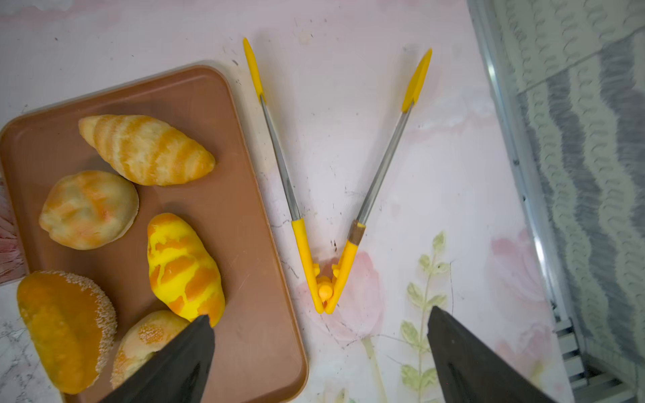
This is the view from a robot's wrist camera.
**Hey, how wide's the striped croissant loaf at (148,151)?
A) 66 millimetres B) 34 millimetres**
A)

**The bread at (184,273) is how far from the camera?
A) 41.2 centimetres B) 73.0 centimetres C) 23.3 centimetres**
C)

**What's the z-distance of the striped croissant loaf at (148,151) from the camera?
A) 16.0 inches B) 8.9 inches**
B)

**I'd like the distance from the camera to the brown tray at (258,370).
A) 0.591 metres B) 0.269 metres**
B)

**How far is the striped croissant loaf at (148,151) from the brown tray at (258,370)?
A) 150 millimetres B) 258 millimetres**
B)

